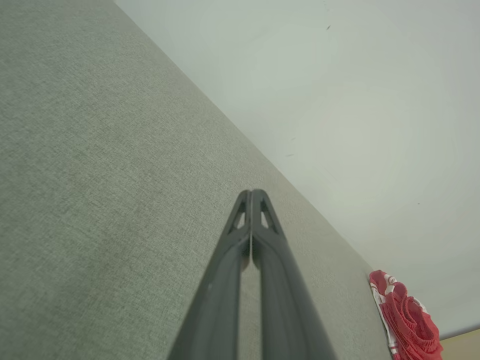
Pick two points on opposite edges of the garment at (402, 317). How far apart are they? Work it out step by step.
True span: about 8.8 cm
Opposite edges: (383, 323), (425, 310)
Span in pixels = sqrt((425 - 383)^2 + (323 - 310)^2) = 44 px
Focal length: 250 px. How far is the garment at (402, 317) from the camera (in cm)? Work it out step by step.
Distance = focal length * true span / span in pixels = 250 * 8.8 / 44 = 50.0 cm
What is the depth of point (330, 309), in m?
0.374
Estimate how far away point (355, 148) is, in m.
0.654
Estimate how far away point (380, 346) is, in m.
0.449
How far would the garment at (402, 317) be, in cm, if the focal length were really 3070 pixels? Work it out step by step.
Distance = focal length * true span / span in pixels = 3070 * 8.8 / 44 = 614.0 cm
